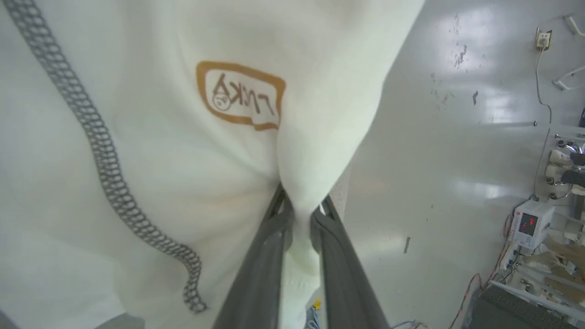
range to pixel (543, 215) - 58.2 inches
